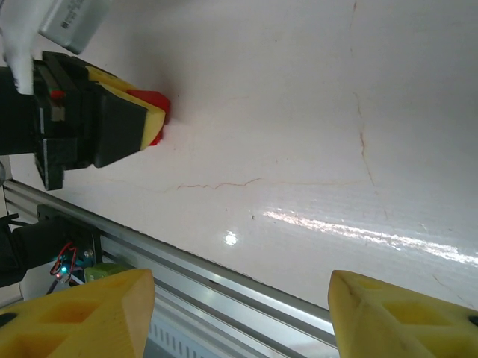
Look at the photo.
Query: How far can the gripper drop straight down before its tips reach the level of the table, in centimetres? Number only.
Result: 11.3
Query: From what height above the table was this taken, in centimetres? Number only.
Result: 18.1
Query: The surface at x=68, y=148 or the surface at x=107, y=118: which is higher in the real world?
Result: surface at x=68, y=148
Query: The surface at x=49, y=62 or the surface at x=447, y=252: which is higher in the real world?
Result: surface at x=49, y=62
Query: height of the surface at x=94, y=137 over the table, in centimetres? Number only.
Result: 7.7
